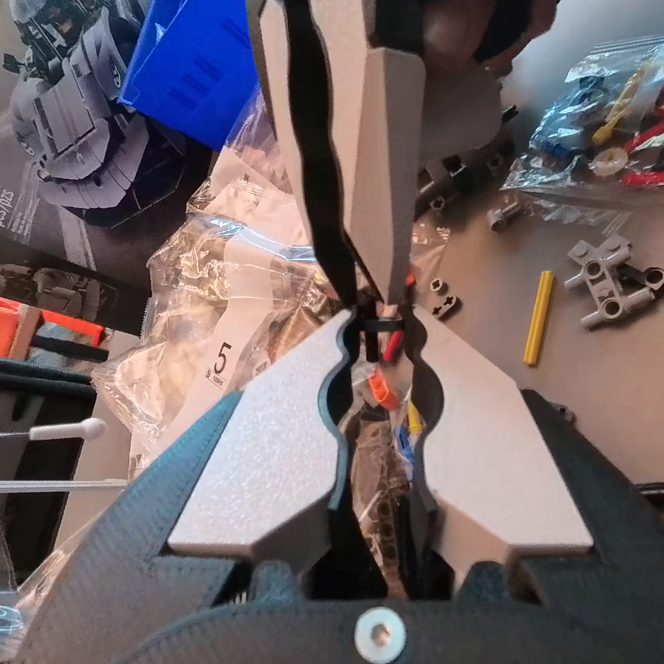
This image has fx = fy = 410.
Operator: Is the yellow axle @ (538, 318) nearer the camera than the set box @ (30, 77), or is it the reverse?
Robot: the yellow axle
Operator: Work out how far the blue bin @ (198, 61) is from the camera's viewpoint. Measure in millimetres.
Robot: ~384 mm
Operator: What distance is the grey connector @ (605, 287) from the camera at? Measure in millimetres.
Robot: ~134 mm
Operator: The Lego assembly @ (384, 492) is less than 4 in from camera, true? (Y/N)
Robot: N
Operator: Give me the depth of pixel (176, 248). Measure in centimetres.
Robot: ~39.0 cm
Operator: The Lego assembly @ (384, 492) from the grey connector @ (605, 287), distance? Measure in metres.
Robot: ~0.116 m
